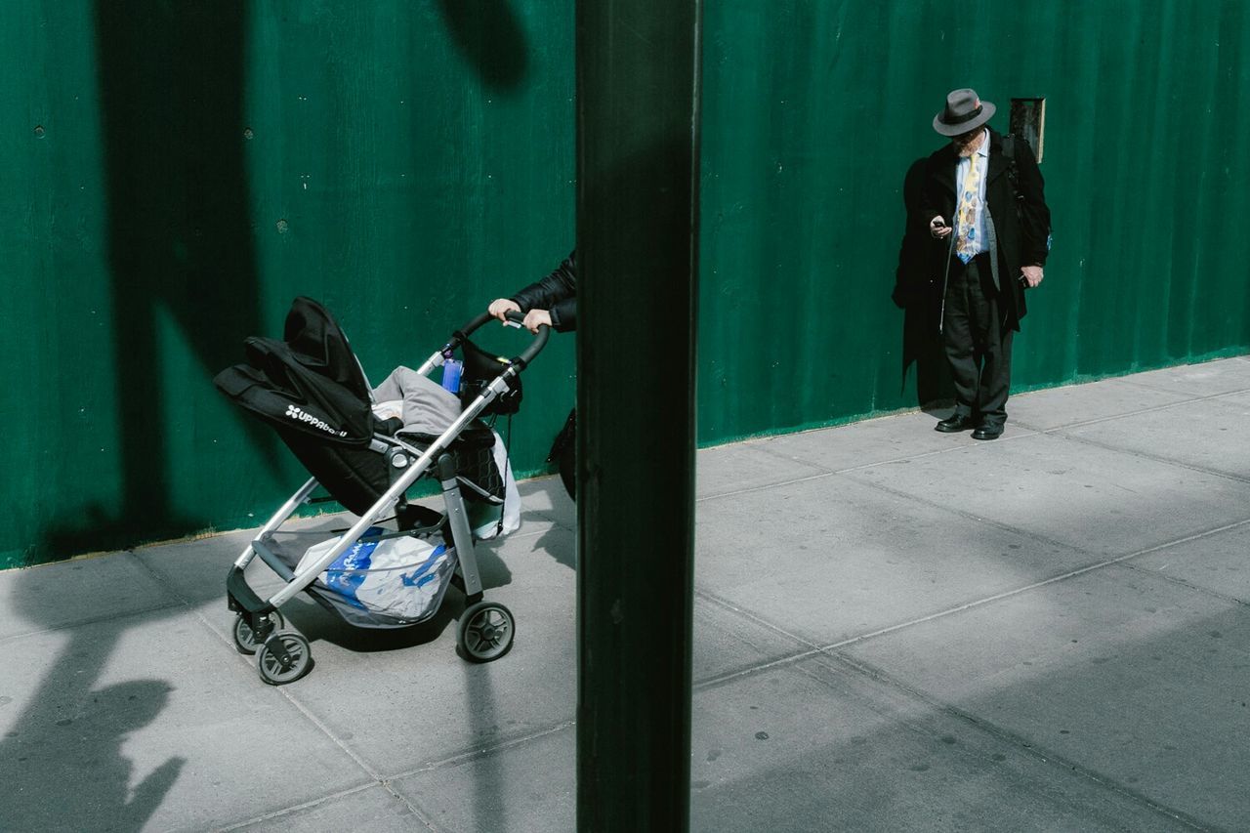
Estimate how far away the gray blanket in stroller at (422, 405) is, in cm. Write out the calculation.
Edge pixels: (379, 384), (452, 425)
Actual size ≈ 29.9 cm
Size in pixels = √((452 - 379)² + (425 - 384)²) = 84 px
Focal length ≈ 1400 px
Distance from the camera = focal length × actual size / size in pixels = 1400 × 29.9 / 84 = 498.3 cm
